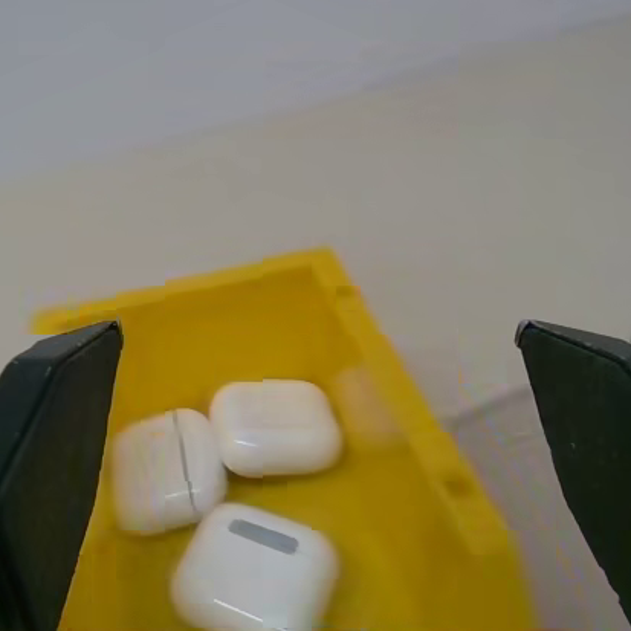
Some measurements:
Edge to edge, how wide is the glossy white pebble-shaped plastic case at pixel (274, 425) (centimeters)? Roughly is fine. Say it as you would aloud.
five centimetres

